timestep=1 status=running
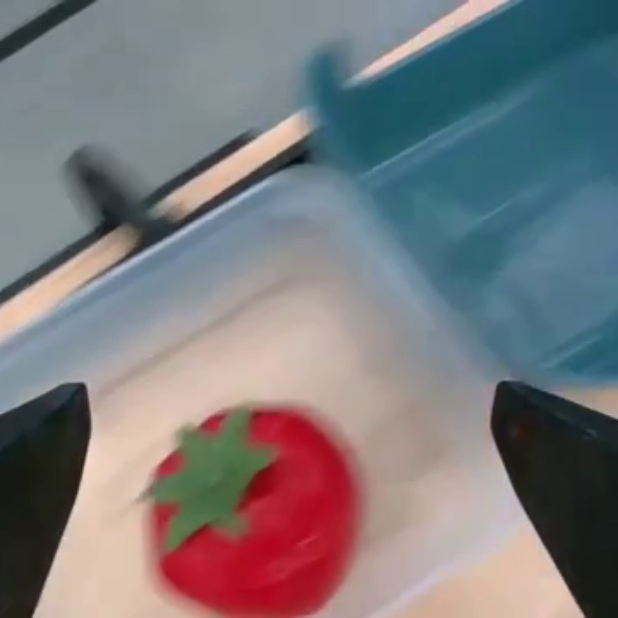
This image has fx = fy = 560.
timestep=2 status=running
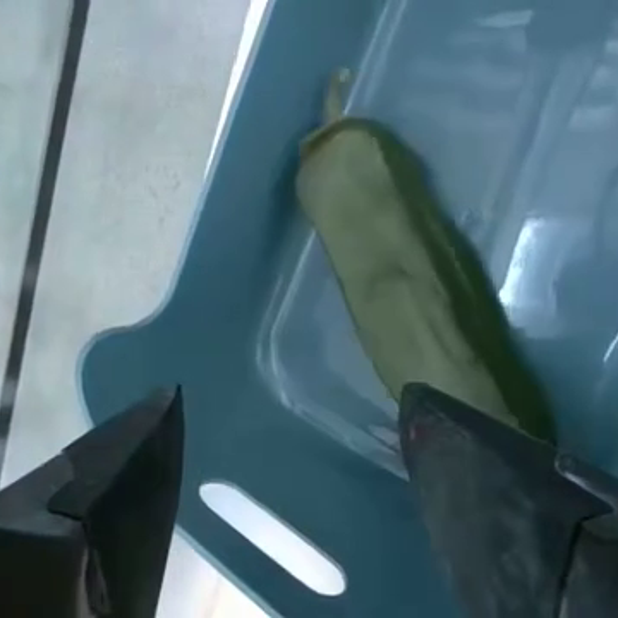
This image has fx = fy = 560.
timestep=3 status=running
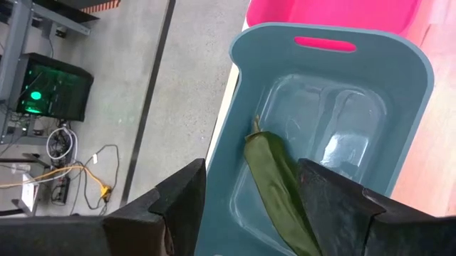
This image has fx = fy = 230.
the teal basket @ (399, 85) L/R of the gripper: right
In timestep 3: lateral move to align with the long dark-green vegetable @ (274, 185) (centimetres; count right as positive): 3.0
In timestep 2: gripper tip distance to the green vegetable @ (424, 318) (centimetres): 6.4
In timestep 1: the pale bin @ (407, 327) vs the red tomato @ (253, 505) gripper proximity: red tomato
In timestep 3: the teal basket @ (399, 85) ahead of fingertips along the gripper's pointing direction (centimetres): 6.7
